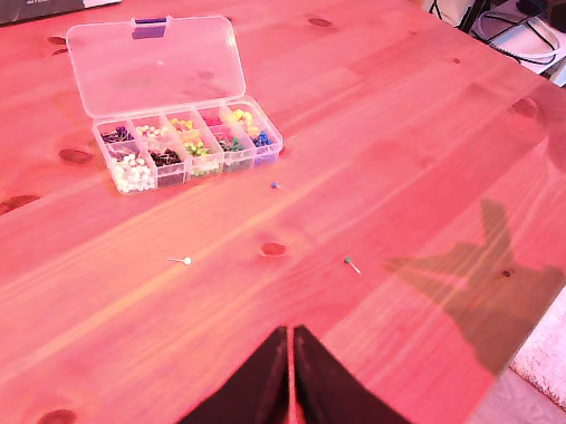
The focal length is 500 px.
The width of the box @ 160,80 is thirteen centimetres.
